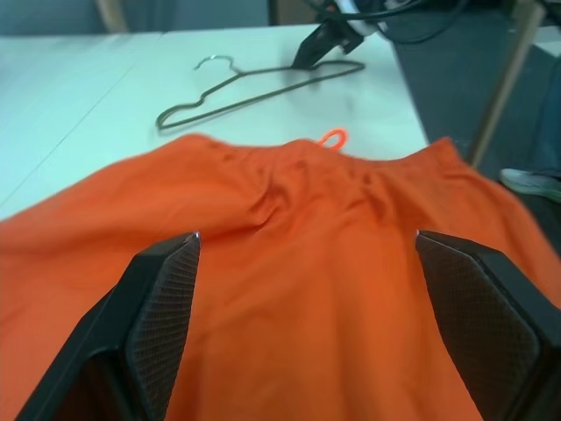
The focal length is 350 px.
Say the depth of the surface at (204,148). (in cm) 26.6 cm
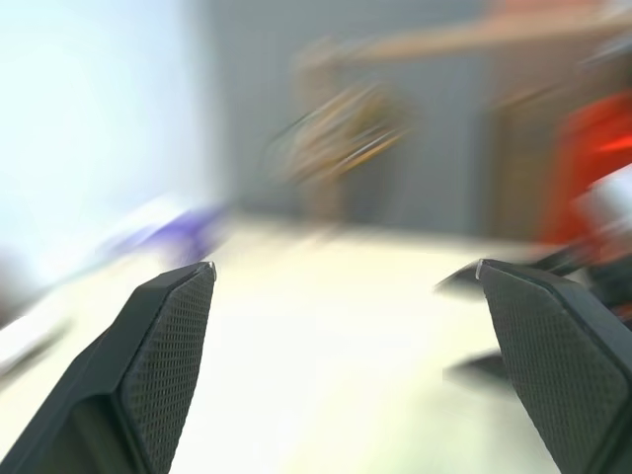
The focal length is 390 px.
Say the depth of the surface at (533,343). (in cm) 8.0 cm
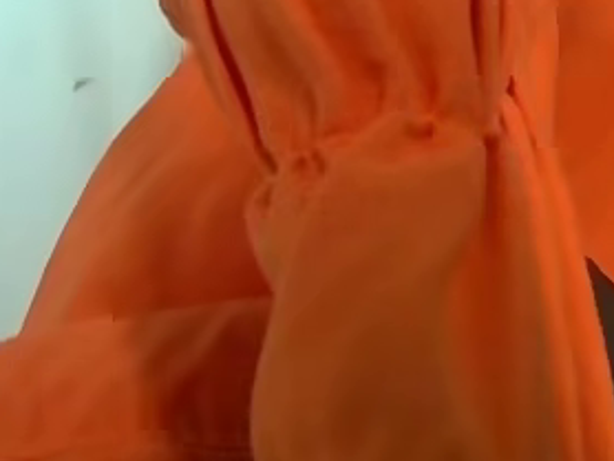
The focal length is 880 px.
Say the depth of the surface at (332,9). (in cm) 6.8 cm
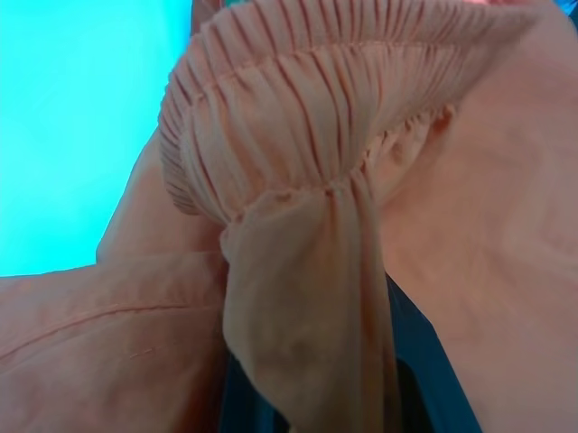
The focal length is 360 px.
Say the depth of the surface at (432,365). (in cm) 6.4 cm
